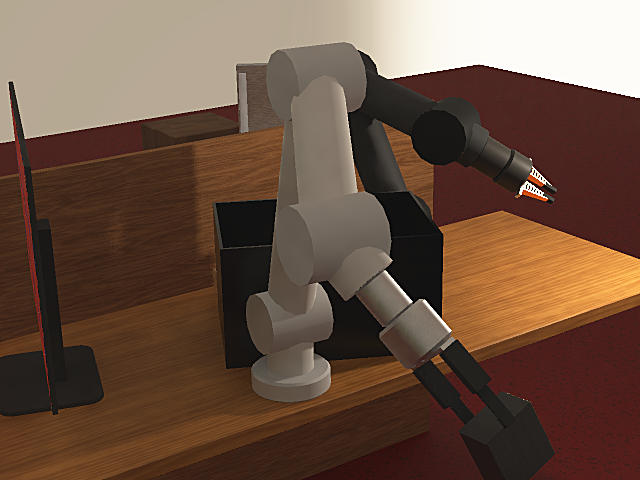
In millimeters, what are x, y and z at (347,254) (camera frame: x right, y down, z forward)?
(33, 17, 1338)

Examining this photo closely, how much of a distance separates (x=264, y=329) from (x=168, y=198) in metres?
0.782

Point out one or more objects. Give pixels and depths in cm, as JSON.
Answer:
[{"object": "block", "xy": [508, 444], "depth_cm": 131.4}]

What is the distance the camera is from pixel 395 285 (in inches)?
53.51

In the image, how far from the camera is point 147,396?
1826 mm

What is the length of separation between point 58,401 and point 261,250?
0.411 metres

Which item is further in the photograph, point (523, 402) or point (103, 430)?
point (103, 430)

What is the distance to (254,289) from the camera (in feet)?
6.148

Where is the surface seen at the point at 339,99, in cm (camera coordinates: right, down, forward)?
(2.7, -19.2, 151.9)

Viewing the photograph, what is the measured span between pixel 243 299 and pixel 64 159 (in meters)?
4.334

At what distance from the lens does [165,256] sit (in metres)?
2.512

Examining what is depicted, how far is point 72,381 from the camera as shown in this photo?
186.1cm

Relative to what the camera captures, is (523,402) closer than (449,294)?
Yes

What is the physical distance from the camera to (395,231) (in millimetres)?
2149

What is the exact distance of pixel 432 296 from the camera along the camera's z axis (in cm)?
192.4

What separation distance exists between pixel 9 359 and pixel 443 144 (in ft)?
2.879

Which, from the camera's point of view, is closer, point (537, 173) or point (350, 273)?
point (350, 273)

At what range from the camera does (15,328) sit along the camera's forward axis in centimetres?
234.9
